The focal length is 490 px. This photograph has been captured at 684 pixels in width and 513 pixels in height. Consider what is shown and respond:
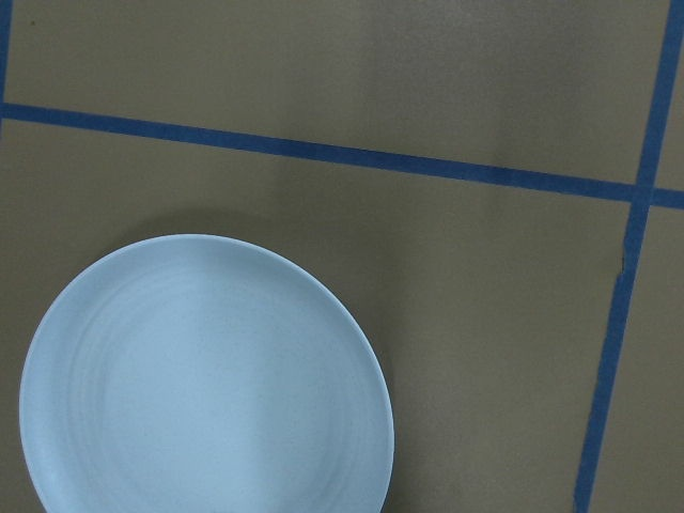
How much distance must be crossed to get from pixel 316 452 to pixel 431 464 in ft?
0.23

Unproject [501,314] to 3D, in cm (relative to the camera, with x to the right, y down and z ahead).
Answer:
(9.3, 3.5, 29.0)

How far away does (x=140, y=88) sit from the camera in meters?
0.31

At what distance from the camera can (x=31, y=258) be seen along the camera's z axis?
1.062 feet

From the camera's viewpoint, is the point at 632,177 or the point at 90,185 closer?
the point at 632,177

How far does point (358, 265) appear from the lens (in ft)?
0.98

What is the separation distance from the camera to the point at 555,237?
0.28 meters

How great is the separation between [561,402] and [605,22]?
0.22 meters

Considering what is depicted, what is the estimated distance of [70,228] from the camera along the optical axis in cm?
31.9

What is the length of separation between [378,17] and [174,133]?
14.1 centimetres

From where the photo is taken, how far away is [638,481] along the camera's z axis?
0.941ft

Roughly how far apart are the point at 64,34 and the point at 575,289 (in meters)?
0.35

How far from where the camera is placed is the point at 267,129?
0.979ft

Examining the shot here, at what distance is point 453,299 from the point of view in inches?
11.51

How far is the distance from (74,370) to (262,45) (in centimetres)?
23.3

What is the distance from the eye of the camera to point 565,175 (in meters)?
0.28

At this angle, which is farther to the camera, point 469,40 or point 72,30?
point 72,30

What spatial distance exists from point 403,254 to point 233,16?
0.17 metres

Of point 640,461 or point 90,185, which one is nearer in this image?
point 640,461

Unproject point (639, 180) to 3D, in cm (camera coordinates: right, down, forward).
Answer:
(16.6, -4.2, 27.6)

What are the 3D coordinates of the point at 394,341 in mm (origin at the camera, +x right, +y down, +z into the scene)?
(31, 52, 299)
